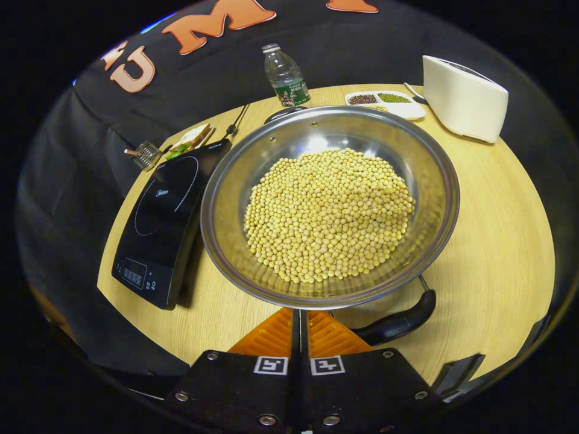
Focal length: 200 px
> I'd like the distance from the camera to pixel (178, 184). I need it in centimetres.
33.6 cm.
> Distance, pixel (450, 314) to the cooktop at (164, 223) (centimetres)?
43.2 cm.
> ok so the cooktop at (164, 223) and pixel (450, 314), which one is further away from the camera in this shot
The cooktop at (164, 223).
> Check which of pixel (297, 128) and pixel (165, 179) is farther from the camera.
Pixel (165, 179).
> depth of pixel (141, 272)
I need it in centimetres.
25.9 cm.
> Measure pixel (178, 184) to pixel (141, 272), straight line. I need it in centimetres.
19.8 cm.
